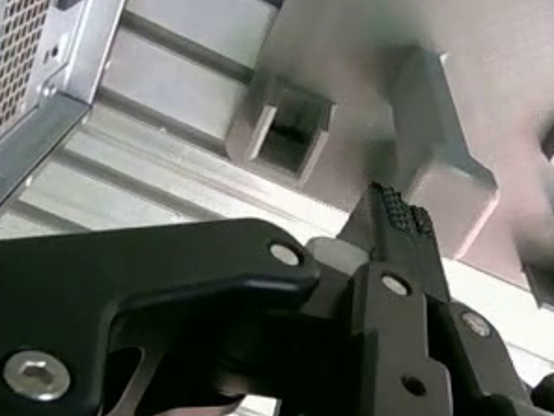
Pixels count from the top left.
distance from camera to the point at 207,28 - 357 millimetres
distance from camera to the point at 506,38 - 339 millimetres
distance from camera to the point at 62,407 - 72 millimetres
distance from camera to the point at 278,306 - 113 millimetres
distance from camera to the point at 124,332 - 92 millimetres
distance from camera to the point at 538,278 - 380 millimetres
